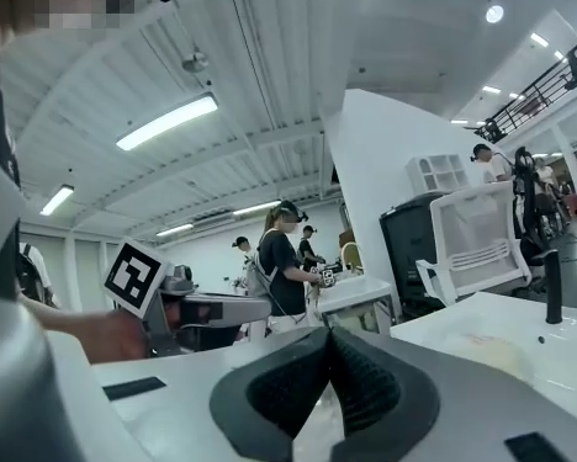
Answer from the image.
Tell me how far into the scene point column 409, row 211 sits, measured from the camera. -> approximately 1.31 metres
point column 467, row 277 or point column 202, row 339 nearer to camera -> point column 202, row 339
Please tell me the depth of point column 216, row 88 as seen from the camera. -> approximately 1.68 metres
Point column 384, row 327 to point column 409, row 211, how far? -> approximately 1.16 metres
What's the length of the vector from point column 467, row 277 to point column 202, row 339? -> approximately 1.04 metres
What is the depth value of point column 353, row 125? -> approximately 2.72 metres
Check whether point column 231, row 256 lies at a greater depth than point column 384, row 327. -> yes
